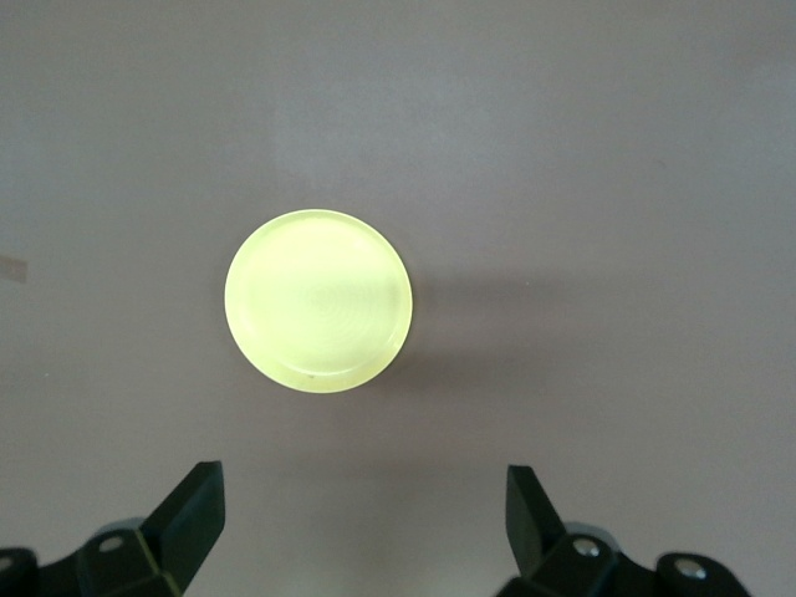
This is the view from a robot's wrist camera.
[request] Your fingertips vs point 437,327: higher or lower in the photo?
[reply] The fingertips are lower in the photo.
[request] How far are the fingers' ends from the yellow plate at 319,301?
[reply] Distance is 13.5 inches.
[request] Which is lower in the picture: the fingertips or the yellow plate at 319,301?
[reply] The fingertips are lower in the picture.
